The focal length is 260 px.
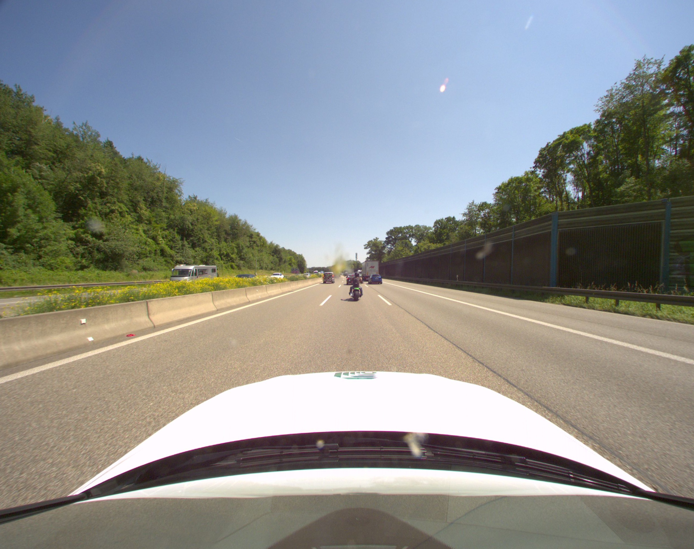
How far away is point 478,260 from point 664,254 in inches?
486

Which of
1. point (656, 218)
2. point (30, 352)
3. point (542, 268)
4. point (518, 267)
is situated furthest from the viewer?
point (518, 267)

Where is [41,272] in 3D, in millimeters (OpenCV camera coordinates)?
(-30844, -63, 25813)

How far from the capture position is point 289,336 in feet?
20.9

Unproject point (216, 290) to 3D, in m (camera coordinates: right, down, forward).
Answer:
(-6.39, 0.83, 12.26)

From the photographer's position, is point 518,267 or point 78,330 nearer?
point 78,330

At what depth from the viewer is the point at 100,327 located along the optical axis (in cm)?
615

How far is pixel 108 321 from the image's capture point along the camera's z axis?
6399mm

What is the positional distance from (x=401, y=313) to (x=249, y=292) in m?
9.53

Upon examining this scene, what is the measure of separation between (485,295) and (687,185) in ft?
121

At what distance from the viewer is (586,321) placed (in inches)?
304

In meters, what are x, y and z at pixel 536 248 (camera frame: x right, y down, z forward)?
(11.59, -1.49, 16.29)

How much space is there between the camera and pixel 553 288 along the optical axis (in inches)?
518

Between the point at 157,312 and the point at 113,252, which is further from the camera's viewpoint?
the point at 113,252

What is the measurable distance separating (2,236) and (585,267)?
48883 mm

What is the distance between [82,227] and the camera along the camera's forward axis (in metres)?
33.7

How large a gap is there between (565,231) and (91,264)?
4826 centimetres

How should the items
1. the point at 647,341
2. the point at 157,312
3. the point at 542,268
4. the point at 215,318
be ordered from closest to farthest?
the point at 647,341 < the point at 157,312 < the point at 215,318 < the point at 542,268

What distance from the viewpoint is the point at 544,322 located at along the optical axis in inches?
303

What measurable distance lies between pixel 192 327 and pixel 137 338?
1.43m

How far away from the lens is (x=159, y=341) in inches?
240

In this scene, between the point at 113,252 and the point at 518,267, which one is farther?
the point at 113,252

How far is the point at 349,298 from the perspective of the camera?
16529 millimetres
